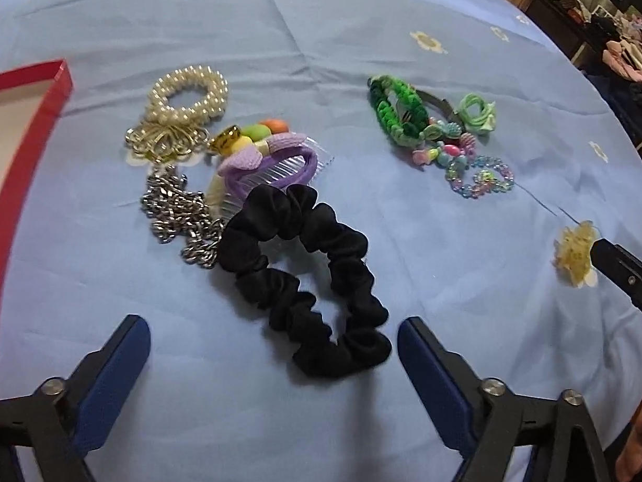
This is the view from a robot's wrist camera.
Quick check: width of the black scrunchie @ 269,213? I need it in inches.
2.2 inches
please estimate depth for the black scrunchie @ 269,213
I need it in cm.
14.0 centimetres
